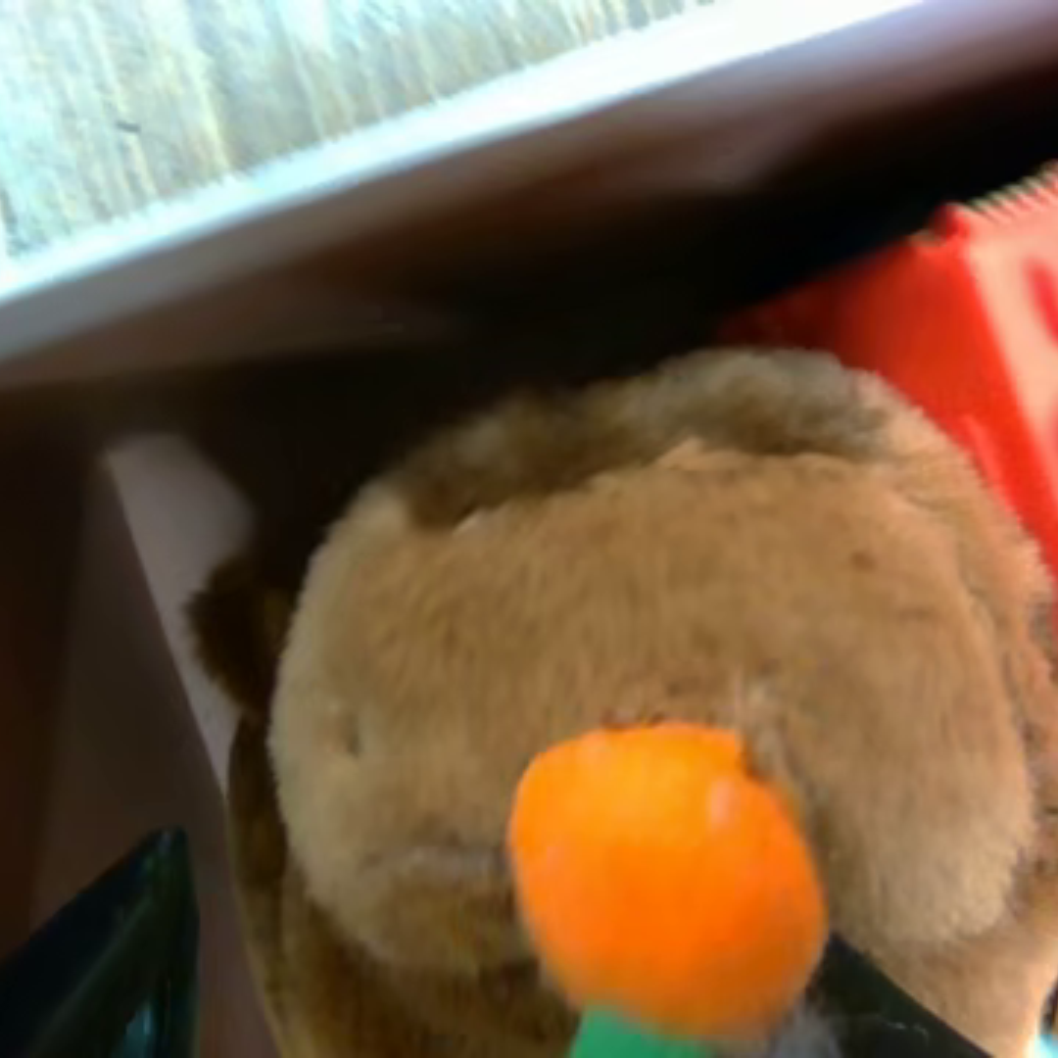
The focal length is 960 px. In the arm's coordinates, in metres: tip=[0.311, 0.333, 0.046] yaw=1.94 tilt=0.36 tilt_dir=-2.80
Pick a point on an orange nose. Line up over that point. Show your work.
Orange nose: pixel (671, 897)
Going straight down, the gripper lands at: (441, 876)
Error right in the image ≈ 0.016 m
Error up in the image ≈ 0.011 m (as if seen from straight overhead; perspective puts the point's pixel below the landing spot)
Image right, in the arm's axes = (cos(yaw), sin(yaw)) = (cos(1.94), sin(1.94)) = (-0.361, 0.933)
Image up, in the arm's axes = (-sin(yaw), cos(yaw)) = (-0.933, -0.361)
Move = error right * image right + error up * image up = 0.016 * (-0.361, 0.933) + 0.011 * (-0.933, -0.361) = (-0.016, 0.011) m
Goal = tip + move = (0.311, 0.333) + (-0.016, 0.011) = (0.295, 0.344) m
Distance to move = sqrt((-0.016)^2 + 0.011^2) = 0.019 m
Lined up before moving (within 0.02 m)? 0.019 < 0.02, so yes
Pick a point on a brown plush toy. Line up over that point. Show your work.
Brown plush toy: pixel (703, 545)
Going straight down, the gripper lands at: (441, 876)
Error right in the image ≈ 0.021 m
Error up in the image ≈ 0.035 m
Image right, in the arm's axes = (cos(yaw), sin(yaw)) = (cos(1.94), sin(1.94)) = (-0.361, 0.933)
Image up, in the arm's axes = (-sin(yaw), cos(yaw)) = (-0.933, -0.361)
Move = error right * image right + error up * image up = 0.021 * (-0.361, 0.933) + 0.035 * (-0.933, -0.361) = (-0.040, 0.007) m
Goal = tip + move = (0.311, 0.333) + (-0.040, 0.007) = (0.271, 0.340) m
Distance to move = sqrt((-0.040)^2 + 0.007^2) = 0.041 m
Lined up before moving (within 0.02 m)? 0.041 >= 0.02, so no
